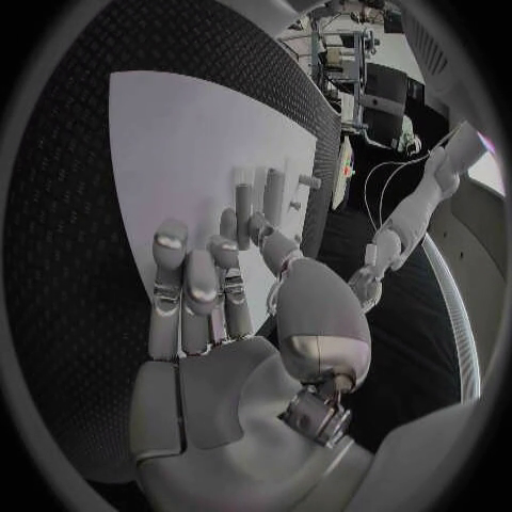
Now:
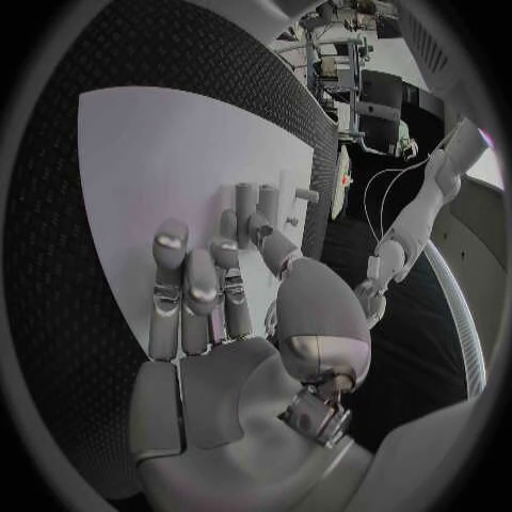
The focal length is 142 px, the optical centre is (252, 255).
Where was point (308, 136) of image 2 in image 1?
[312, 125]
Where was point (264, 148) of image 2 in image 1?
[269, 136]
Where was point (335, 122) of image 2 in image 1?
[338, 112]
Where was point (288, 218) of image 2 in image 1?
[291, 202]
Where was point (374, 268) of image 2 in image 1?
[372, 255]
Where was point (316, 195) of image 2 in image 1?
[318, 182]
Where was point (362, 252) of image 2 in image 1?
[361, 242]
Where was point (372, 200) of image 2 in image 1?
[372, 190]
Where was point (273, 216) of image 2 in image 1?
[278, 200]
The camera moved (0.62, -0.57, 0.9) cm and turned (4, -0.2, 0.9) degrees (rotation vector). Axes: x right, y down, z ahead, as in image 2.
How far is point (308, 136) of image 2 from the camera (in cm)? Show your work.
In image 1: (312, 125)
Lens distortion: too large to triangulate
Depth by eye ≈ 25.6 cm
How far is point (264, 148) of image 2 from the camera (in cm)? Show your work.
In image 1: (269, 136)
Lens distortion: too large to triangulate
Depth by eye ≈ 15.8 cm
